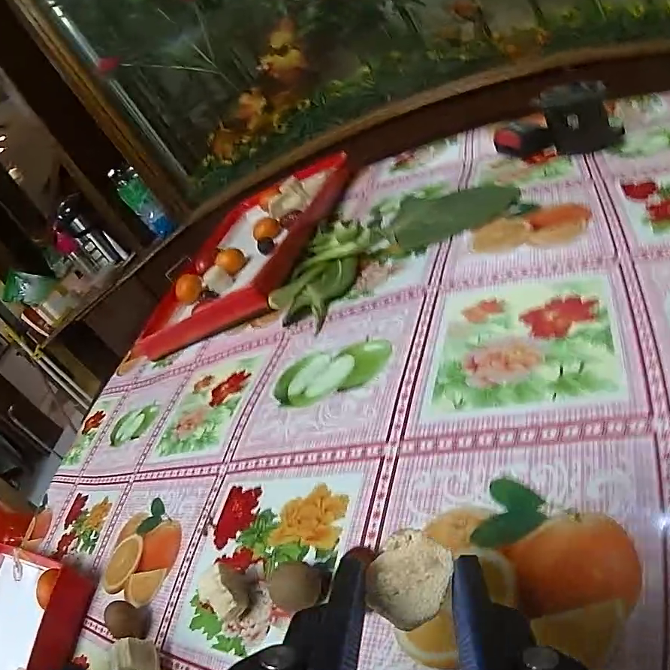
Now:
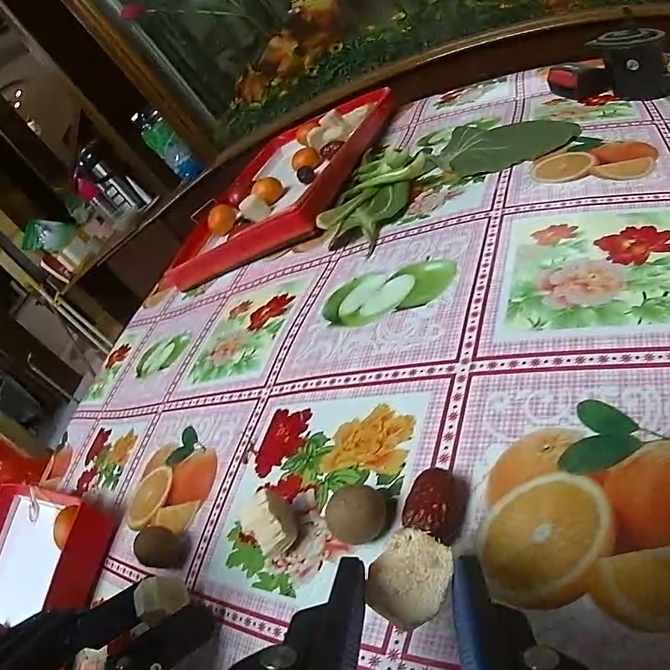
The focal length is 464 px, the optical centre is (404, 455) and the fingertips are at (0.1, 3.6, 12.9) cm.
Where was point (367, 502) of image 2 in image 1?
[305, 576]
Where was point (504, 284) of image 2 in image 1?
[433, 363]
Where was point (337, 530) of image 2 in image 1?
[279, 601]
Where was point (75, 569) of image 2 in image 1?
[57, 628]
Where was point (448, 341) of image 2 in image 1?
[379, 423]
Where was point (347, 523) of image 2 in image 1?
[287, 595]
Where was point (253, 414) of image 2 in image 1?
[212, 489]
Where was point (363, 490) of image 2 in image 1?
[301, 566]
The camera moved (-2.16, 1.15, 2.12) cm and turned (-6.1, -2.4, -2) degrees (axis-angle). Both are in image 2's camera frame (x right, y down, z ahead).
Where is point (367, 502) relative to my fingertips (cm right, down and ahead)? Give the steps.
Same point in image 1: (305, 576)
Lens distortion: too large to triangulate
Estimated depth ≈ 16.3 cm
Right of the camera = (x − centre x) × depth / focal length = (367 − 404) × 16.3 / 464 = -1.3 cm
Down from the camera = (y − centre y) × depth / focal length = (502 − 455) × 16.3 / 464 = 1.7 cm
From the fingertips = (right, down, depth) − fingertips = (-1.3, 1.7, 16.3) − (0.1, 3.6, 12.9) = (-1.4, -1.9, 3.4) cm
Would the fingertips close on that exact spot? no
